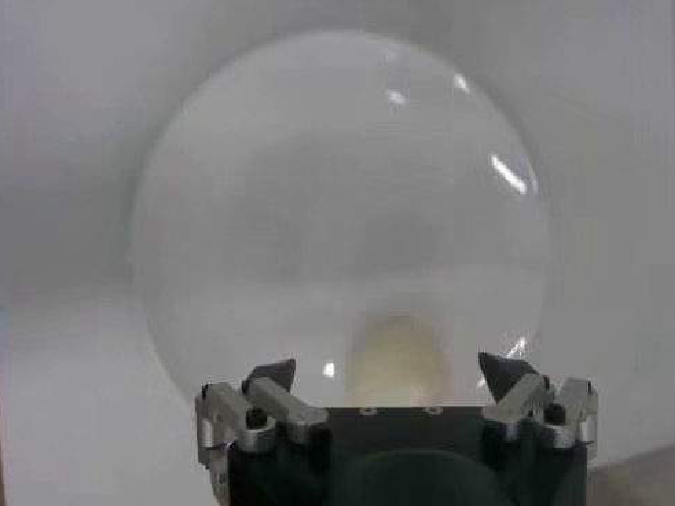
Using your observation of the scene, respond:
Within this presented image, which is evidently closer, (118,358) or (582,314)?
(118,358)

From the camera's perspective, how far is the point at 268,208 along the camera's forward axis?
0.324 metres

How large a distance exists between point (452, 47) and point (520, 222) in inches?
6.05

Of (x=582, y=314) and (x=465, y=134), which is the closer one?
(x=465, y=134)

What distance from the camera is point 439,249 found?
1.175ft

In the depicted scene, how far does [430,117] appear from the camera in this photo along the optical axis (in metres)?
0.349

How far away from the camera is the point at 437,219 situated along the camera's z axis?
0.358 metres

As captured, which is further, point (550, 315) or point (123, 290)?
point (550, 315)

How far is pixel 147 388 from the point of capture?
0.311m

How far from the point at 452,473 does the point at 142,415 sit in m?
0.250

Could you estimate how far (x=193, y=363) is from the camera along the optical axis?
1.014ft

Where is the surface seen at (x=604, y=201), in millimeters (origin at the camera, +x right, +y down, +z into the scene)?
(249, -48, 405)

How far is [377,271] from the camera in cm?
34.6

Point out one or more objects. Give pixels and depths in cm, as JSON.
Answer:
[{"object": "baozi", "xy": [396, 360], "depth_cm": 33.0}]

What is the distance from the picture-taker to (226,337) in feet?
1.038

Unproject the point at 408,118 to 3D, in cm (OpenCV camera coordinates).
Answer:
(5.5, -10.2, 34.6)

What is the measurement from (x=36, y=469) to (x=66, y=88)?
241 mm

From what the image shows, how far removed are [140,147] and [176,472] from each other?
0.221 meters
